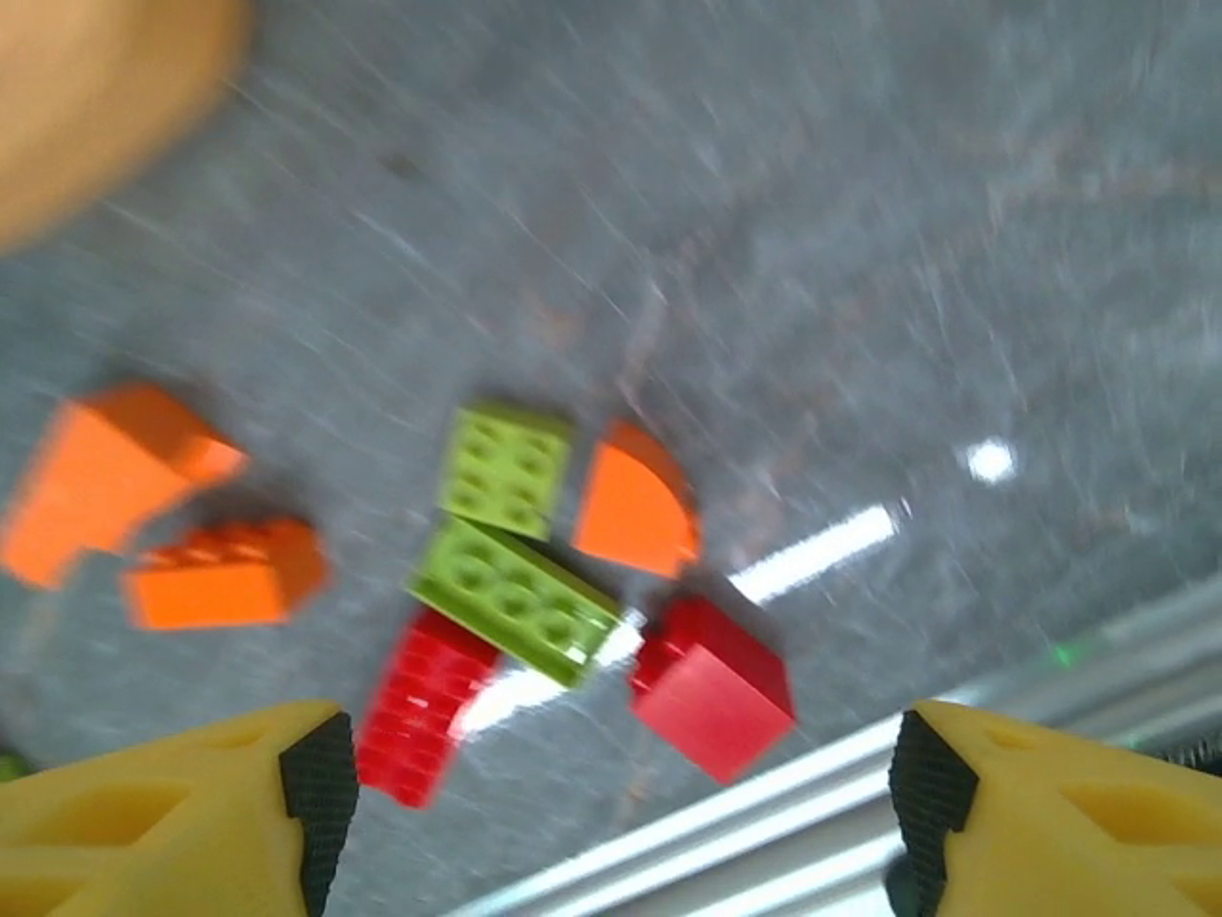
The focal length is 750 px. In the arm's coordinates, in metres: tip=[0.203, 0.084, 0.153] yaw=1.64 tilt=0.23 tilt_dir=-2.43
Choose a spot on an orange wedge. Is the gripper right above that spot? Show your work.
Orange wedge: pixel (634, 503)
Going straight down, the gripper lands at: (686, 445)
Gap right in the picture: about -0.012 m
Gap up in the picture: about -0.009 m
Picture right, in the arm's axes = (cos(yaw), sin(yaw)) = (cos(1.64), sin(1.64)) = (-0.069, 0.998)
Picture up, in the arm's axes = (-sin(yaw), cos(yaw)) = (-0.998, -0.069)
Move = gap right * picture right + gap up * picture up = -0.012 * (-0.069, 0.998) + (-0.009) * (-0.998, -0.069) = (0.010, -0.011) m
Target = tip + move = (0.203, 0.084) + (0.010, -0.011) = (0.213, 0.073) m
Distance to move = sqrt(0.010^2 + (-0.011)^2) = 0.015 m
Lined up (within 0.02 m)? 0.015 < 0.02, so yes
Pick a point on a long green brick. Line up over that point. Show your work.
Long green brick: pixel (512, 602)
Going straight down, the gripper lands at: (686, 445)
Gap right in the picture: about -0.054 m
Gap up in the picture: about -0.051 m
Picture right, in the arm's axes = (cos(yaw), sin(yaw)) = (cos(1.64), sin(1.64)) = (-0.069, 0.998)
Picture up, in the arm's axes = (-sin(yaw), cos(yaw)) = (-0.998, -0.069)
Move = gap right * picture right + gap up * picture up = -0.054 * (-0.069, 0.998) + (-0.051) * (-0.998, -0.069) = (0.055, -0.050) m
Target = tip + move = (0.203, 0.084) + (0.055, -0.050) = (0.258, 0.034) m
Distance to move = sqrt(0.055^2 + (-0.050)^2) = 0.074 m
Already lined up (within 0.02 m)? 0.074 >= 0.02, so no
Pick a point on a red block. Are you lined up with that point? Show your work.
Red block: pixel (711, 684)
Going straight down, the gripper lands at: (686, 445)
Gap right in the picture: about 0.010 m
Gap up in the picture: about -0.063 m
Picture right, in the arm's axes = (cos(yaw), sin(yaw)) = (cos(1.64), sin(1.64)) = (-0.069, 0.998)
Picture up, in the arm's axes = (-sin(yaw), cos(yaw)) = (-0.998, -0.069)
Move = gap right * picture right + gap up * picture up = 0.010 * (-0.069, 0.998) + (-0.063) * (-0.998, -0.069) = (0.062, 0.014) m
Target = tip + move = (0.203, 0.084) + (0.062, 0.014) = (0.265, 0.098) m
Distance to move = sqrt(0.062^2 + 0.014^2) = 0.064 m
Lined up (within 0.02 m)? 0.064 >= 0.02, so no
